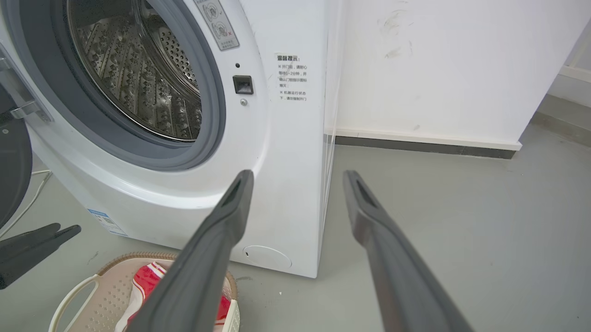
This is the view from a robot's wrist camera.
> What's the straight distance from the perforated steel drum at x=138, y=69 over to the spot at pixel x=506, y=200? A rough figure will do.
1.20 metres
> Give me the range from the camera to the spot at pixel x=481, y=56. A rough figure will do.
0.67 metres
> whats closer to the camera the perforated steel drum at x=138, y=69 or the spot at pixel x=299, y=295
The spot at pixel x=299, y=295
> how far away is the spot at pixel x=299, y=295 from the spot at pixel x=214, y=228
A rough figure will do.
0.54 metres
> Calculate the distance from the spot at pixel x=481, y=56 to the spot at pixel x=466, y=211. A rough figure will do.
0.48 metres
